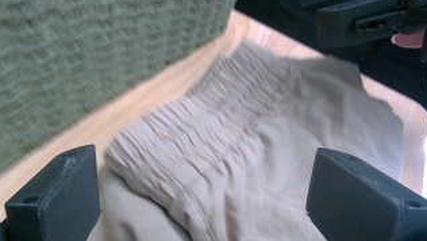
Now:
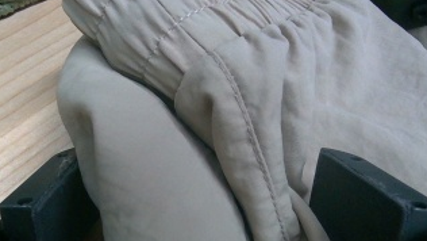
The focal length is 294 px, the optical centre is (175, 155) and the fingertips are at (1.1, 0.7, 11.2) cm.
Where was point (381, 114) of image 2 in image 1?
[294, 197]
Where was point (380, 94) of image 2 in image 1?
[293, 182]
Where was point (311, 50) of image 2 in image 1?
[243, 169]
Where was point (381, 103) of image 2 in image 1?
[294, 189]
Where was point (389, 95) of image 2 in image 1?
[299, 183]
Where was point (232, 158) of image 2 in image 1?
out of view
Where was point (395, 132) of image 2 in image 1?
[299, 209]
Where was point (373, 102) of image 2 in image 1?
[288, 188]
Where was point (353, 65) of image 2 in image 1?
[274, 163]
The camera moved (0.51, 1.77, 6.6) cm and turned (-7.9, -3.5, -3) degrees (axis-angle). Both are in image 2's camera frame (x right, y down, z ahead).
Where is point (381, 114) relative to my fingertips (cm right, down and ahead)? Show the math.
In image 1: (294, 197)
Lens distortion: small
Without the rotation = (294, 197) rotated by (7.9, 3.5, 3) degrees = (313, 163)
Shift in x = 313 − 381 = -68 px
Pixels from centre = 313 − 175 = 138 px
Depth = (focal length × move right − pixels from centre × move ahead) ÷ shift = (294 × 0.51 − 138 × 6.6) ÷ (-68) = (149.94 − 910.8) ÷ (-68) = -760.86 ÷ (-68) = 11.2 cm
Right of the camera ≈ 8.0 cm
Down from the camera ≈ -1.6 cm
Offset = (right, down, depth) − fingertips = (8.0, -1.6, 11.2) − (1.1, 0.7, 11.2) = (6.9, -2.3, 0.0) cm
If I closed now, would that point be between the fingertips? no
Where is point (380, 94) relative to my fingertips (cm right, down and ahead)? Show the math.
In image 1: (293, 182)
Lens distortion: small
Without the rotation = (293, 182) rotated by (7.9, 3.5, 3) degrees = (313, 148)
Shift in x = 313 − 380 = -67 px
Pixels from centre = 313 − 175 = 138 px
Depth = (focal length × move right − pixels from centre × move ahead) ÷ shift = (294 × 0.51 − 138 × 6.6) ÷ (-67) = (149.94 − 910.8) ÷ (-67) = -760.86 ÷ (-67) = 11.4 cm
Right of the camera = (x − centre x) × depth ÷ focal length = (380 − 175) × 11.4 ÷ 294 = 7.9 cm
Down from the camera = (y − centre y) × depth ÷ focal length = (94 − 155) × 11.4 ÷ 294 = -2.4 cm
Offset = (right, down, depth) − fingertips = (7.9, -2.4, 11.4) − (1.1, 0.7, 11.2) = (6.8, -3.1, 0.2) cm
If I closed now, would that point be between the fingertips? no
